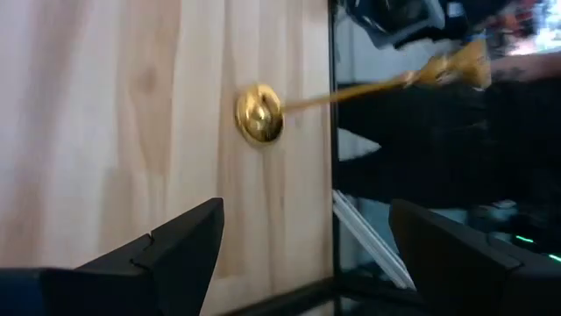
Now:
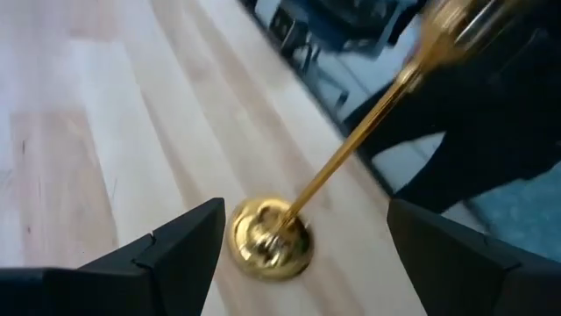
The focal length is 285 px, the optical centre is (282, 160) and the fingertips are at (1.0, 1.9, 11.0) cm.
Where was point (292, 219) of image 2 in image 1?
[279, 113]
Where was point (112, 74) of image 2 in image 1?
out of view
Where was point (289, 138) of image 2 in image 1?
[302, 61]
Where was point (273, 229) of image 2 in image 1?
[267, 111]
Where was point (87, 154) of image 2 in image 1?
out of view
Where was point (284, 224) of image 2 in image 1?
[275, 111]
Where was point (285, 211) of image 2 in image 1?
[276, 105]
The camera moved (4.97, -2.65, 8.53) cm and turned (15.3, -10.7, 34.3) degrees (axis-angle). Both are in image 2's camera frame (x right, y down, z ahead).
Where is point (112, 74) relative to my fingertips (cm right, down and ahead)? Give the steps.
In image 1: out of view, so can't triangulate
Estimated depth ≈ 22.7 cm
Right of the camera ≈ -13.7 cm
Down from the camera ≈ -7.0 cm
From the fingertips = (right, down, depth) - fingertips = (-13.7, -7.0, 22.7) - (1.0, 1.9, 11.0) = (-14.7, -8.9, 11.7) cm
Between the fingers? no
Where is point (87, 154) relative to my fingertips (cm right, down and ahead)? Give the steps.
In image 1: out of view, so can't triangulate
Estimated depth ≈ 18.3 cm
Right of the camera ≈ -12.7 cm
Down from the camera ≈ -0.4 cm
From the fingertips = (right, down, depth) - fingertips = (-12.7, -0.4, 18.3) - (1.0, 1.9, 11.0) = (-13.7, -2.3, 7.3) cm
Between the fingers? no
